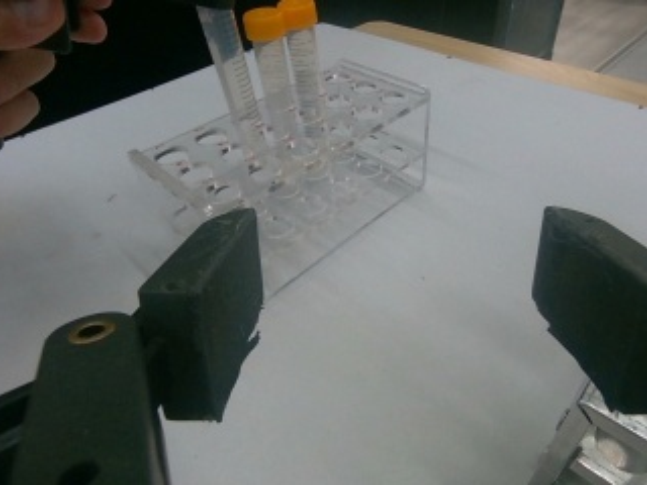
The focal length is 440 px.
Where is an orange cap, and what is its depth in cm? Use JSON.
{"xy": [259, 25], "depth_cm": 22.5}
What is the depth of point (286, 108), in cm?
26.1
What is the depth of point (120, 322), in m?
0.07
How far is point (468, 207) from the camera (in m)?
0.30
